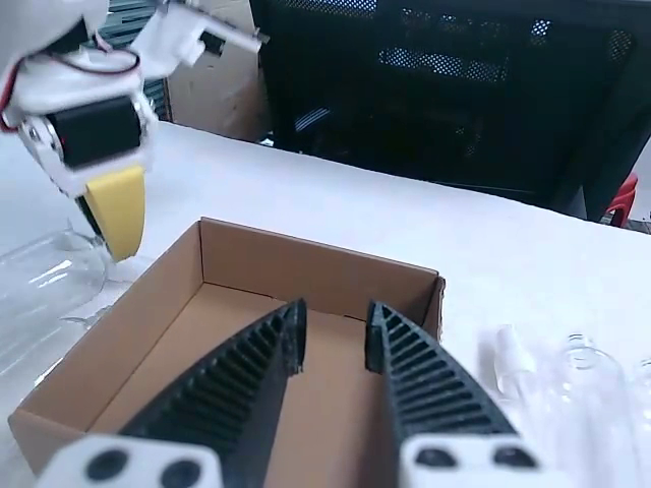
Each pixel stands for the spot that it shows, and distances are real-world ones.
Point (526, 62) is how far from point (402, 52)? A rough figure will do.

The distance of point (402, 52) from point (526, 62) is about 16 cm.

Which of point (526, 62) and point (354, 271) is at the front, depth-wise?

Between point (526, 62) and point (354, 271), the one more in the foreground is point (354, 271).

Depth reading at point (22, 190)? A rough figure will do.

The image puts point (22, 190) at a depth of 39 cm.

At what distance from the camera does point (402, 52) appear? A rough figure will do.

From where the picture was taken, point (402, 52) is about 60 cm away.

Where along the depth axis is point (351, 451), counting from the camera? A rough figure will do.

Point (351, 451) lies at roughly 26 cm from the camera.

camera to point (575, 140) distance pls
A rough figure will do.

The camera depth at point (575, 140) is 63 cm.

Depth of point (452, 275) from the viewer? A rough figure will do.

The depth of point (452, 275) is 40 cm.

